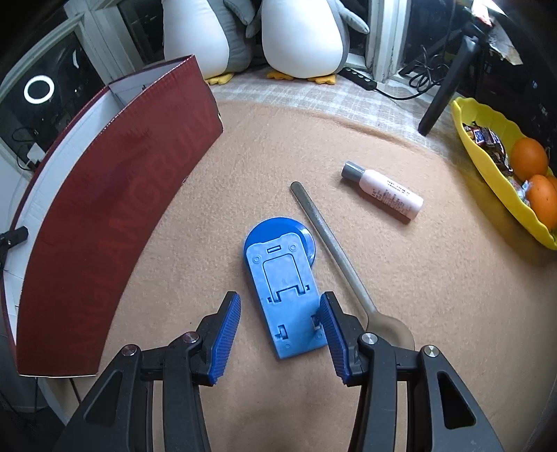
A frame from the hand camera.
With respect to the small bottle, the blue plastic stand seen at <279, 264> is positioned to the left in the frame.
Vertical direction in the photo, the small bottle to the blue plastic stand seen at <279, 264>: down.
